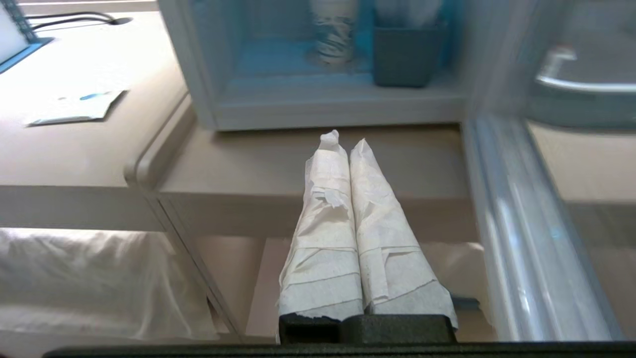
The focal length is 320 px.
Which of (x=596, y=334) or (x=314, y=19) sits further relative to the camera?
(x=314, y=19)

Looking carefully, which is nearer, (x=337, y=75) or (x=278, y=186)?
(x=278, y=186)

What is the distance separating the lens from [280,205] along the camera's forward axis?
1.257ft

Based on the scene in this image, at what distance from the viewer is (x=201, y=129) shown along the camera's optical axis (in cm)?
46.7

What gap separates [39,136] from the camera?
0.473 m

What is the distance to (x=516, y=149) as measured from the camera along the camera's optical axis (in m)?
0.301

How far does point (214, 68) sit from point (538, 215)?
37.3cm

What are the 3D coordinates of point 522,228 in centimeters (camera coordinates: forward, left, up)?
(24.4, -15.6, -3.8)

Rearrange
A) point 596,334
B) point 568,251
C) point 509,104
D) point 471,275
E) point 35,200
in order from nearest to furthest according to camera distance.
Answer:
point 596,334 → point 568,251 → point 509,104 → point 35,200 → point 471,275

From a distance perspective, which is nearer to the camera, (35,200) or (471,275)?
(35,200)

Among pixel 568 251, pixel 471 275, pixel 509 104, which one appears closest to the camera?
pixel 568 251

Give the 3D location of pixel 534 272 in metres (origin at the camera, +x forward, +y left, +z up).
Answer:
(0.218, -0.148, -0.063)

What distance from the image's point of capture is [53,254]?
2.436 feet

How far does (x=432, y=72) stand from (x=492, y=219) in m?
0.208

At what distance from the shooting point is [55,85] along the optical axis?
0.590m

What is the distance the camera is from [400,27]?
1.253ft

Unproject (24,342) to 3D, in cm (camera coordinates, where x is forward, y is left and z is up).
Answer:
(87.5, 80.2, -44.6)

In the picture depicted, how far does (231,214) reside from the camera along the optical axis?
1.327 ft

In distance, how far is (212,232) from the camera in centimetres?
44.9

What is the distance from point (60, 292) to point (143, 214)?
58.1 cm

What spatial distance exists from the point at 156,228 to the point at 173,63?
13.73 inches

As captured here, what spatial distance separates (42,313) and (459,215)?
0.988 metres

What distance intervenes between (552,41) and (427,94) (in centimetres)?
14.6
